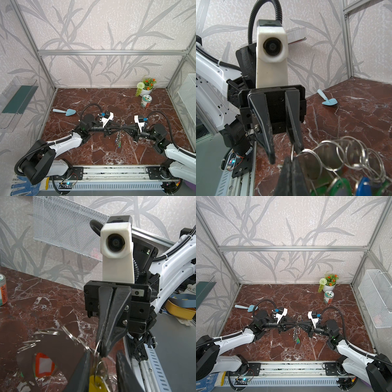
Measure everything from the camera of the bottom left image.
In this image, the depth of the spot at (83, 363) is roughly 3.1 inches.
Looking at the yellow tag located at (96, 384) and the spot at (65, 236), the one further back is the spot at (65, 236).
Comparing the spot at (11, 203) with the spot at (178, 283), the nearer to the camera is the spot at (178, 283).
